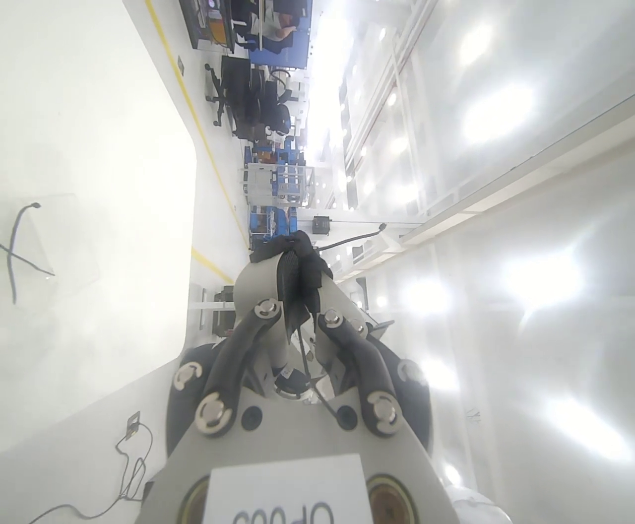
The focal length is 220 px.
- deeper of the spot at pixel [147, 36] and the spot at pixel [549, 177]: The spot at pixel [549, 177]
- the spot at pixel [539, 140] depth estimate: 3.31 metres
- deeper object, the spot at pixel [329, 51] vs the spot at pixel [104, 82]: The spot at pixel [329, 51]
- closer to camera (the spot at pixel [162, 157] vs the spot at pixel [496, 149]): The spot at pixel [162, 157]
